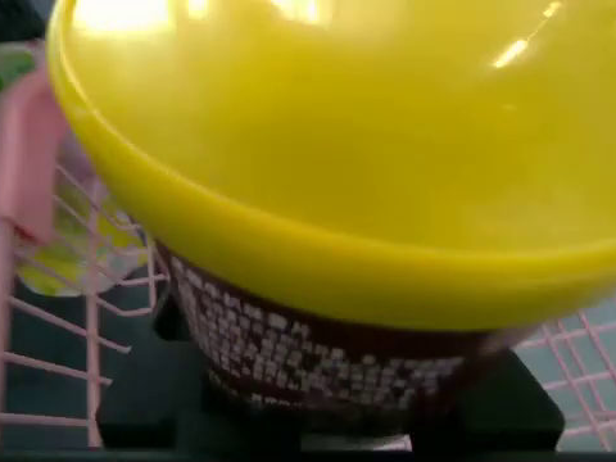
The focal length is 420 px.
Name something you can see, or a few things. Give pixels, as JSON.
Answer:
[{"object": "yellow lid", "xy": [375, 128]}]

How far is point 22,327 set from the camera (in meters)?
0.355

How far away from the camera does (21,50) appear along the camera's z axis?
9.64 inches

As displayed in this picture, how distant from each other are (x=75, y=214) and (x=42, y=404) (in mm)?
166

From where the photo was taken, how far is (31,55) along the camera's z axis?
0.804ft

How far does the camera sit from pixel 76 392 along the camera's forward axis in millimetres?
328

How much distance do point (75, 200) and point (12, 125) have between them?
12.7cm

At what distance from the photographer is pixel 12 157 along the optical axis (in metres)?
0.167

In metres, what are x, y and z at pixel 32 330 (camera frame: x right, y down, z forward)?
(-0.246, 0.089, 0.354)

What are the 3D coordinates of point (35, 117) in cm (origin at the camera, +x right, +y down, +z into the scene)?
(-12.3, -5.2, 17.9)

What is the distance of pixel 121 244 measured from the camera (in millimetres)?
335

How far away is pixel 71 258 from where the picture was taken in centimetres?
32.2

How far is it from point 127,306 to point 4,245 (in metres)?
0.223

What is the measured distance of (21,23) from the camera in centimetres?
26.3
